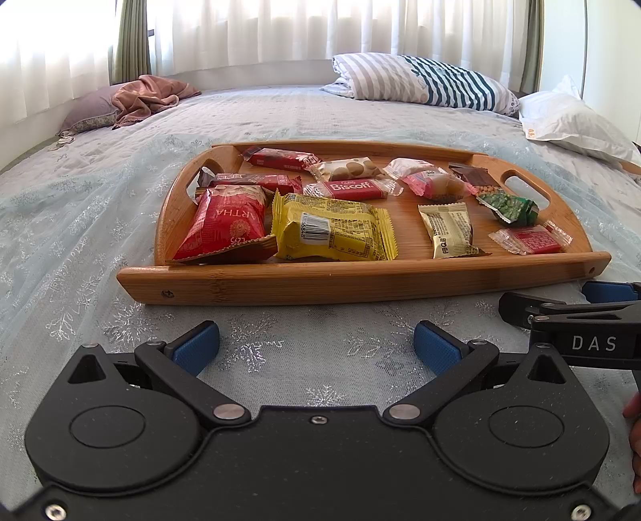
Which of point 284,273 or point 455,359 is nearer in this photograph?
point 455,359

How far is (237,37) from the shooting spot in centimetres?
122.1

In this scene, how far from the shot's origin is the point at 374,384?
0.12 m

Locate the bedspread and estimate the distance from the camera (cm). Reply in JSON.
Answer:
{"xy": [80, 225], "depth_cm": 20.0}

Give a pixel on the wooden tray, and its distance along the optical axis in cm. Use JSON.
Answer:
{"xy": [361, 281], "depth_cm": 15.3}

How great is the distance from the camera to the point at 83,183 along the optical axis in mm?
285

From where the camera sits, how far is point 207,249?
0.16 m

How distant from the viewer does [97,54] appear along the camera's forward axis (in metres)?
0.83

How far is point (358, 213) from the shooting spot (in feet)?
0.68

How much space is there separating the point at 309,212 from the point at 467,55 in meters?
1.76

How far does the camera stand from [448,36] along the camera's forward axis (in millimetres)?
1237

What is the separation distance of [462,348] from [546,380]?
34mm

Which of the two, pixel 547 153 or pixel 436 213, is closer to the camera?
pixel 436 213

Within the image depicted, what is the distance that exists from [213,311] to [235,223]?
2.00 inches

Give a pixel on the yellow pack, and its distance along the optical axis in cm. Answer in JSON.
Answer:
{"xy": [333, 233], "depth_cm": 17.5}

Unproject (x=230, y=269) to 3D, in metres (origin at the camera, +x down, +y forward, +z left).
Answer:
(0.009, 0.149, 0.045)

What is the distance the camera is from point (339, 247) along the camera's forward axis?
0.17m

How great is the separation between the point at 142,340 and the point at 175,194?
11.1 centimetres

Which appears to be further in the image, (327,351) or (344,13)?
(344,13)

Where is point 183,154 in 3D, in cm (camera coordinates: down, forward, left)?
(-13.2, 36.1, 18.2)
